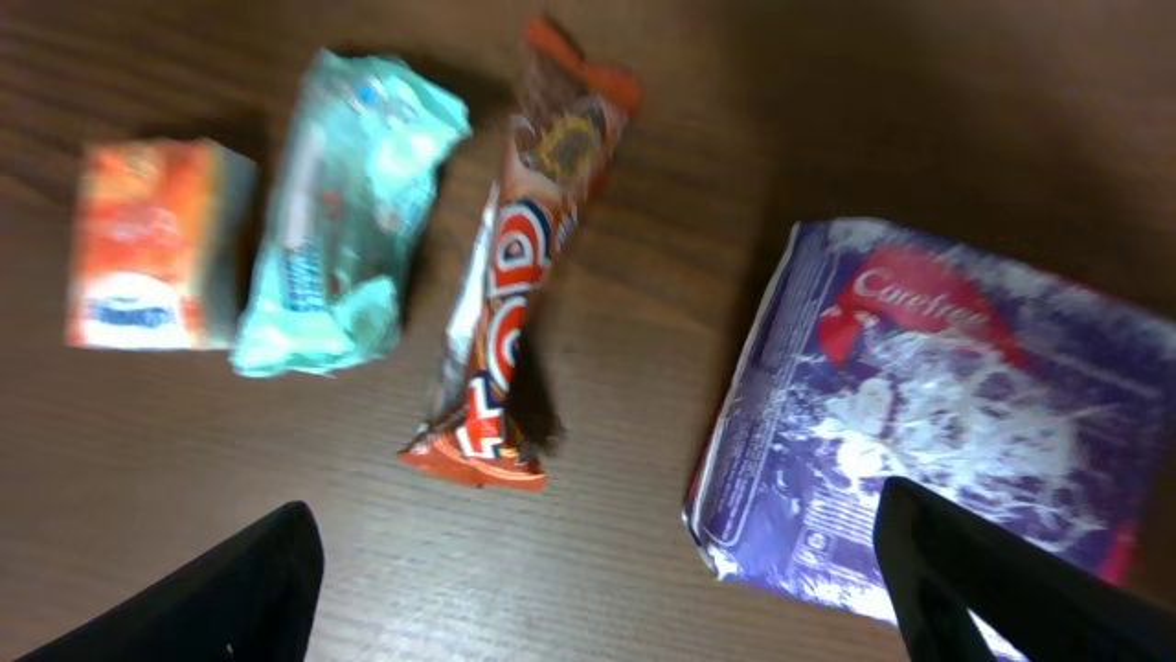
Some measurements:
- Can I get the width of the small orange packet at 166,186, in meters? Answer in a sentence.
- Width-wise, the small orange packet at 166,186 comes in at 0.054 m.
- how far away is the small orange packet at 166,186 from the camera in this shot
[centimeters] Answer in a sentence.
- The small orange packet at 166,186 lies at roughly 20.3 cm from the camera.
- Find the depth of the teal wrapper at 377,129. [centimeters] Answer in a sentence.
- The z-distance from the camera to the teal wrapper at 377,129 is 19.7 cm.
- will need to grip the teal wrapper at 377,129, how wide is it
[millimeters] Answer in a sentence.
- From the image, the width of the teal wrapper at 377,129 is estimated at 50 mm.
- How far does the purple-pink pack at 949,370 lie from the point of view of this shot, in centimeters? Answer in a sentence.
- From the lens, the purple-pink pack at 949,370 is about 17.5 cm away.
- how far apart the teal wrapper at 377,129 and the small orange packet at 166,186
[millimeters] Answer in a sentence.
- A straight line from the teal wrapper at 377,129 to the small orange packet at 166,186 would be 78 mm long.
